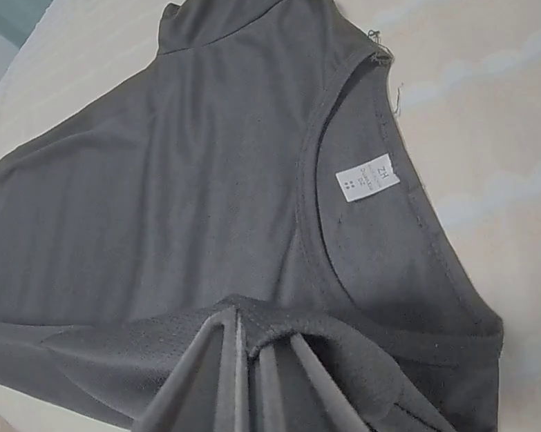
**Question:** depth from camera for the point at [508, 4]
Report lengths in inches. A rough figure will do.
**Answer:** The point at [508, 4] has a depth from the camera of 7 inches.

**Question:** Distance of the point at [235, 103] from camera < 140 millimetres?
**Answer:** no

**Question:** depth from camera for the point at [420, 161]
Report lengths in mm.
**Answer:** The point at [420, 161] sits 192 millimetres from the camera.

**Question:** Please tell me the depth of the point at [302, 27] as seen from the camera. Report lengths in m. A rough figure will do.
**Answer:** The point at [302, 27] lies at roughly 0.26 metres from the camera.

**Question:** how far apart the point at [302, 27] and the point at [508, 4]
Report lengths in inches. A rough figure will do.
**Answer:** The estimated distance from the point at [508, 4] to the point at [302, 27] is 6 inches.

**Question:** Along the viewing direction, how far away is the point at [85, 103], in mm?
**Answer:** From the viewpoint of this photo, the point at [85, 103] is 431 millimetres away.

